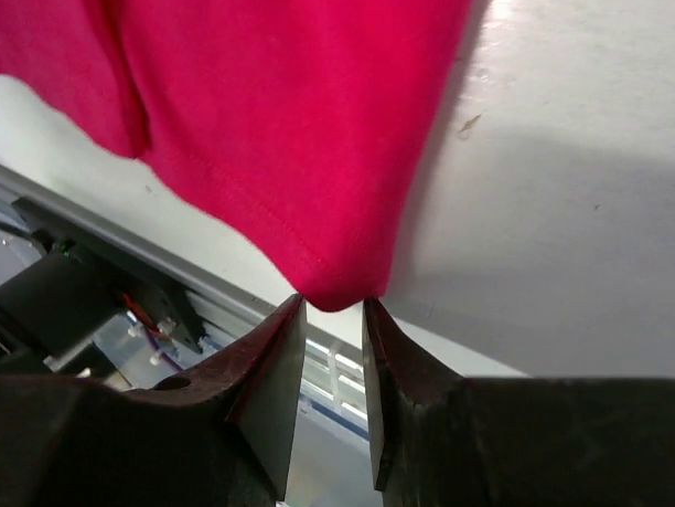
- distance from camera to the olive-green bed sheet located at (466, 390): not in the image
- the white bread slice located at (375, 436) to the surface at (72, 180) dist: can't see any white bread slice
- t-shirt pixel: (263, 123)
